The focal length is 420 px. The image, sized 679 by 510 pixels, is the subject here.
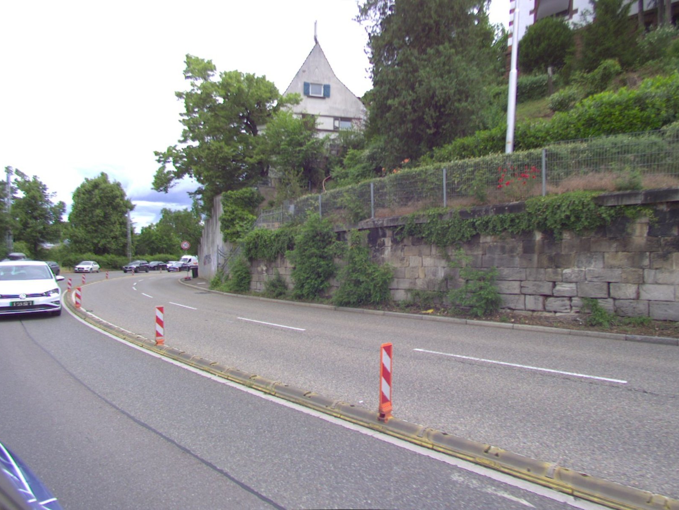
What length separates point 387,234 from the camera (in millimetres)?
12325

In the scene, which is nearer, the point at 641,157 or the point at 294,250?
the point at 641,157

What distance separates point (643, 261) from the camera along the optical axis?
311 inches

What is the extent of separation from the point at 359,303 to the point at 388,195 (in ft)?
11.1

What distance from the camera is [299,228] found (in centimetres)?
1561

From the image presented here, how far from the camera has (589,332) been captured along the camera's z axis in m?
8.18

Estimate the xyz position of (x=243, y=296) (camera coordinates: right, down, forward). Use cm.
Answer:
(-426, 177, 1892)

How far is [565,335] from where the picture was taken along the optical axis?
840 cm

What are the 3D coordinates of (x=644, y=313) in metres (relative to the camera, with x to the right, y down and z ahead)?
(5.80, 1.09, 7.93)

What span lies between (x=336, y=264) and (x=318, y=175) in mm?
14122

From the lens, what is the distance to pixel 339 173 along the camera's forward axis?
79.1 feet

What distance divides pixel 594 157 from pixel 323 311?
8.44 m

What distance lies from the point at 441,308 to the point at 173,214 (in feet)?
128

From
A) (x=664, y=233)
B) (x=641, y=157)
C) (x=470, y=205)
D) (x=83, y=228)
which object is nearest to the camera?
(x=664, y=233)

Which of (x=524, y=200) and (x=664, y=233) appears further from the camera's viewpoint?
(x=524, y=200)

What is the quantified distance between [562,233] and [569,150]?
6.09 ft

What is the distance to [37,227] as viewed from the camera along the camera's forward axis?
48450 mm

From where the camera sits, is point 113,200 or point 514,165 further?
point 113,200

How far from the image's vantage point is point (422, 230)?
11.4 meters

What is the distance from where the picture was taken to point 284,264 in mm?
16471

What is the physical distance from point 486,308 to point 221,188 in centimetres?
2481

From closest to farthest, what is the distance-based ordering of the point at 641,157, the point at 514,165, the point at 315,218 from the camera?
the point at 641,157
the point at 514,165
the point at 315,218

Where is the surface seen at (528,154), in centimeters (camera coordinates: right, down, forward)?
(447, -230, 988)
